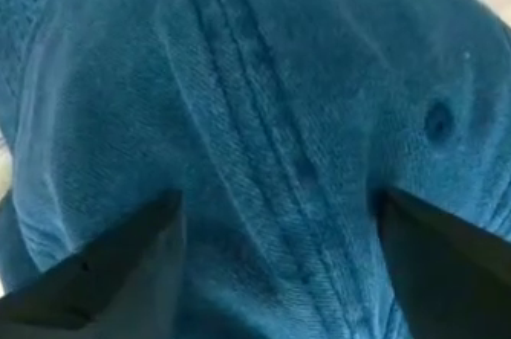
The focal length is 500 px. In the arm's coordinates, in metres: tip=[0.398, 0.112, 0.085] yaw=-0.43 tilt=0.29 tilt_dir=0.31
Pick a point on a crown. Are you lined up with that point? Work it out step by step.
Crown: at (274, 211)
Going straight down, the gripper lands at: (290, 209)
Error right in the image ~ -0.006 m
Error up in the image ~ 0.004 m
Image right, in the arm's axes = (cos(yaw), sin(yaw)) = (cos(-0.43), sin(-0.43)) = (0.909, -0.417)
Image up, in the arm's axes = (-sin(yaw), cos(yaw)) = (0.417, 0.909)
Move = error right * image right + error up * image up = -0.006 * (0.909, -0.417) + 0.004 * (0.417, 0.909) = (-0.004, 0.006) m
New position = tip + move = (0.398, 0.112) + (-0.004, 0.006) = (0.394, 0.118) m
Length of the move = sqrt((-0.004)**2 + 0.006**2) = 0.007 m
Lined up (within 0.02 m)? 0.007 < 0.02, so yes
